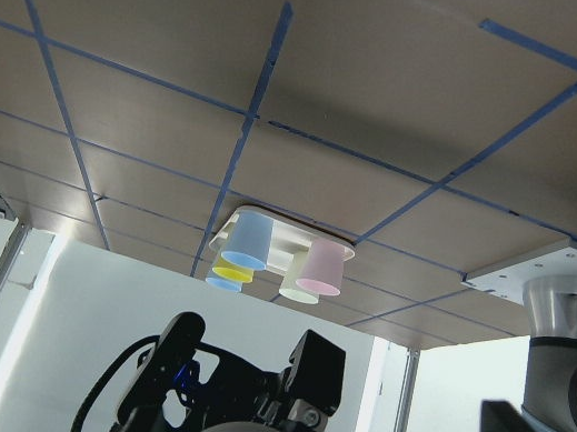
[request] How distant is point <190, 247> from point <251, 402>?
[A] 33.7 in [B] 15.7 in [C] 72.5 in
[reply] A
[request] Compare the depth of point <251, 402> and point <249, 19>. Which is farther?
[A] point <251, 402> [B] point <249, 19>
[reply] B
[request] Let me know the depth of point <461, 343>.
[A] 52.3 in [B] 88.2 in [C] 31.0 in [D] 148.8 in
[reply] A
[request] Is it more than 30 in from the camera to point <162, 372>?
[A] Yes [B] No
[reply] B
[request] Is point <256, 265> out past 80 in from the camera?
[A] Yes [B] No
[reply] B
